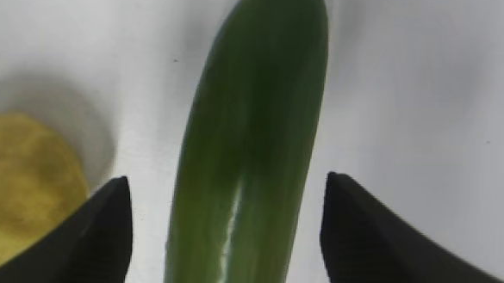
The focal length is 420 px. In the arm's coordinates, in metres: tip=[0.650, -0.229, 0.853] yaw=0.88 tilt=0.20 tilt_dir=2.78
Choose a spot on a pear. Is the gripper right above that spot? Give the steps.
Pear: pixel (9, 183)
Going straight down, the gripper lands at: (228, 185)
Error right in the picture ≈ -0.066 m
Error up in the picture ≈ 0.003 m
Picture right, in the arm's axes = (cos(yaw), sin(yaw)) = (cos(0.88), sin(0.88)) = (0.637, 0.771)
Picture up, in the arm's axes = (-sin(yaw), cos(yaw)) = (-0.771, 0.637)
Move = error right × picture right + error up × picture up = -0.066 × (0.637, 0.771) + 0.003 × (-0.771, 0.637) = (-0.044, -0.049) m
New position = tip + move = (0.650, -0.229) + (-0.044, -0.049) = (0.606, -0.278) m
Length of the move = √((-0.044)² + (-0.049)²) = 0.066 m
Lined up (within 0.02 m)? 0.066 ≥ 0.02, so no
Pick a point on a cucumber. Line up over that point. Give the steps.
Cucumber: pixel (249, 158)
Going straight down, the gripper lands at: (228, 185)
Error right in the picture ≈ 0.006 m
Error up in the picture ≈ 0.008 m
Picture right, in the arm's axes = (cos(yaw), sin(yaw)) = (cos(0.88), sin(0.88)) = (0.637, 0.771)
Picture up, in the arm's axes = (-sin(yaw), cos(yaw)) = (-0.771, 0.637)
Move = error right × picture right + error up × picture up = 0.006 × (0.637, 0.771) + 0.008 × (-0.771, 0.637) = (-0.002, 0.010) m
New position = tip + move = (0.650, -0.229) + (-0.002, 0.010) = (0.648, -0.219) m
Length of the move = √((-0.002)² + 0.010²) = 0.010 m
Lined up already (within 0.02 m)? 0.010 < 0.02, so yes
